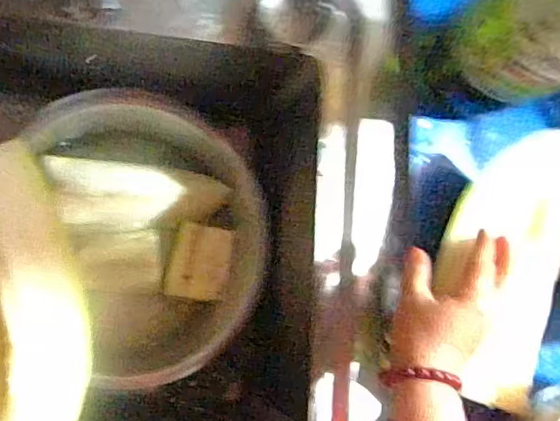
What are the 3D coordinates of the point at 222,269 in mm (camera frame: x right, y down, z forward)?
(-78, 80, 691)

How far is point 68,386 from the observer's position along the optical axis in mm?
357

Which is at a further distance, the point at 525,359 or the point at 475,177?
the point at 475,177

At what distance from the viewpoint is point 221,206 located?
2.302ft

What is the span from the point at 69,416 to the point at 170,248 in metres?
0.348

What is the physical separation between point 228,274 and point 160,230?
0.108m

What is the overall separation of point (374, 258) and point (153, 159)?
0.306m

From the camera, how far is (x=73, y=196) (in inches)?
24.79

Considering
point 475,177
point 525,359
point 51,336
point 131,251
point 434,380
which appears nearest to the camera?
point 51,336

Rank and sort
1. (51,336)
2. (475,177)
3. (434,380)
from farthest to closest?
(475,177), (434,380), (51,336)

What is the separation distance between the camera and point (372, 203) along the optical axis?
57.7 cm

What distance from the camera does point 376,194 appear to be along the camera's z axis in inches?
22.71

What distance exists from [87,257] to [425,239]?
39.2 cm

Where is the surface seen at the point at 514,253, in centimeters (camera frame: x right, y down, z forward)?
(21.7, 4.7, 56.1)

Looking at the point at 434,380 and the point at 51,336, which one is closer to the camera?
the point at 51,336

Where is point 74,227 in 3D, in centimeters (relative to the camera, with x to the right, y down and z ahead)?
(-26.0, 2.0, 62.7)

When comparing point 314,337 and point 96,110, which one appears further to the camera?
point 96,110

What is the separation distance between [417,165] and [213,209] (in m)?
0.256

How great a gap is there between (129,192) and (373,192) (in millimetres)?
302

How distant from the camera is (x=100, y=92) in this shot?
0.631 m

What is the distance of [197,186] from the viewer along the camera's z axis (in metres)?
0.698

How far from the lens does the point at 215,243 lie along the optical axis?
696 mm

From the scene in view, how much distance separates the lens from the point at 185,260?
0.687 metres
